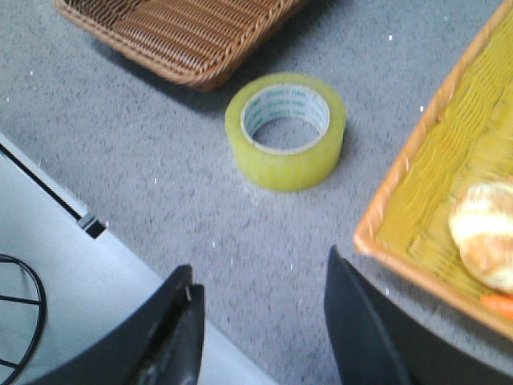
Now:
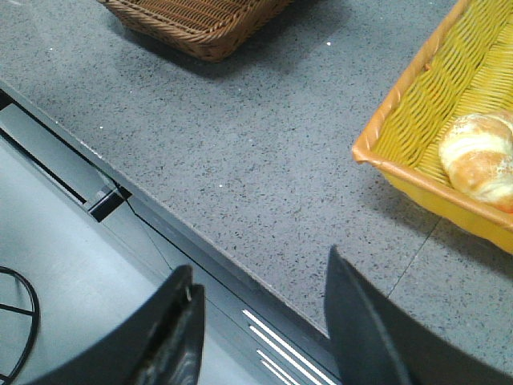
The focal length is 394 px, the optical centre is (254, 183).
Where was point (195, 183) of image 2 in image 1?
[186, 241]
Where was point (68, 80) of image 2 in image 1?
[49, 112]
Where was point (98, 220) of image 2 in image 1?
[94, 238]
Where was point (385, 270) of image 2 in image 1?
hidden
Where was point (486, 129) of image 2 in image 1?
[502, 208]
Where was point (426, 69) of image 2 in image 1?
[438, 122]
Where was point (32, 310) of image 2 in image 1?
[38, 299]
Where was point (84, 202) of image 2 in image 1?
[79, 218]
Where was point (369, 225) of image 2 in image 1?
hidden
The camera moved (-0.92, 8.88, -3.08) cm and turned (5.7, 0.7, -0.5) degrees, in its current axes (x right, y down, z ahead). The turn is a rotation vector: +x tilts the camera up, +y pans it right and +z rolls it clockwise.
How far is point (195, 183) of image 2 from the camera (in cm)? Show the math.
In image 1: (186, 241)
Lens distortion: small
With the camera's turn undone = (186, 241) rotated by (-5.7, -0.7, 0.5) degrees = (179, 281)
Disparity in y = 281 - 183 = 98 px
Pixels from centre = 281 - 183 = 98 px
Depth = (focal length · move down - pixels from centre · move ahead) / disparity = (394 · 8.88 - 98 · (-3.08)) / 98 = (3498.72 - (-301.84)) / 98 = 3800.56 / 98 = 38.8 cm
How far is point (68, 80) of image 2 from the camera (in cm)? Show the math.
In image 1: (49, 112)
Lens distortion: small
With the camera's turn undone = (49, 112) rotated by (-5.7, -0.7, 0.5) degrees = (46, 150)
Disparity in y = 150 - 80 = 70 px
Pixels from centre = 150 - 183 = -33 px
Depth = (focal length · move down - pixels from centre · move ahead) / disparity = (394 · 8.88 - (-33) · (-3.08)) / 70 = (3498.72 - 101.64) / 70 = 3397.08 / 70 = 48.5 cm
